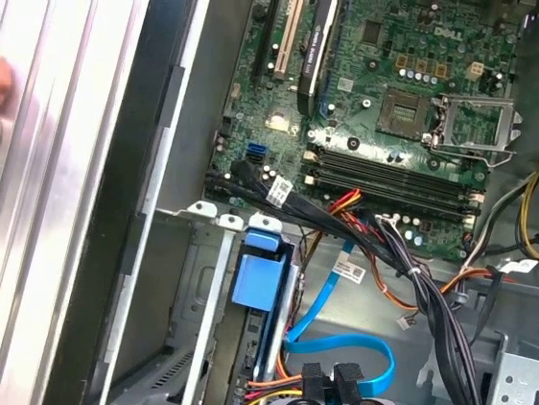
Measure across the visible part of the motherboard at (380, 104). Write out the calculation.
Physical size ≈ 24.9 cm
Edges: (237, 65), (512, 140)
Size in the image = sqrt((512 - 237)^2 + (140 - 65)^2) = 285 px
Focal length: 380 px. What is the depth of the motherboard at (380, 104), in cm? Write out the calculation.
Depth = focal length * physical size / size in the image = 380 * 24.9 / 285 = 33.2 cm
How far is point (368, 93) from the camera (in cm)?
34.6
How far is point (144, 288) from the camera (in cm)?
25.9
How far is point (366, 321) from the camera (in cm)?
35.4
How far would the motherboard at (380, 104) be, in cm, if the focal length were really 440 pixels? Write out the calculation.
Depth = focal length * physical size / size in the image = 440 * 24.9 / 285 = 38.4 cm
